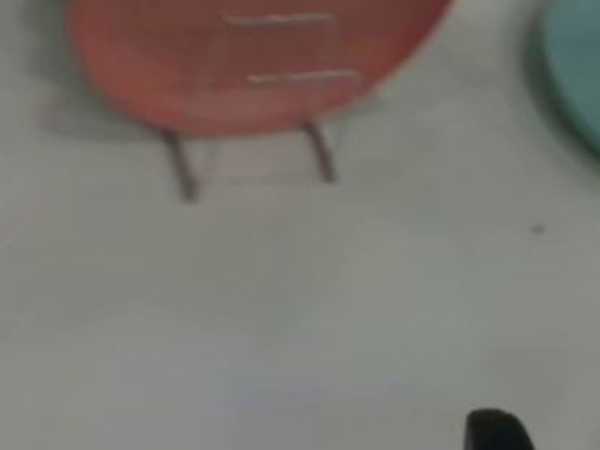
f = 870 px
Between the spot at pixel (493,94) and the spot at pixel (449,319), the one lying at greater depth is the spot at pixel (493,94).
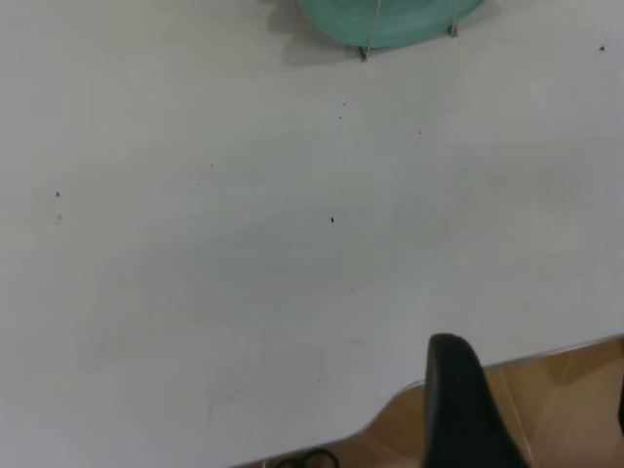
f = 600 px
Between the spot at pixel (250,372) and the spot at pixel (394,163), the one lying at greater depth is the spot at pixel (394,163).
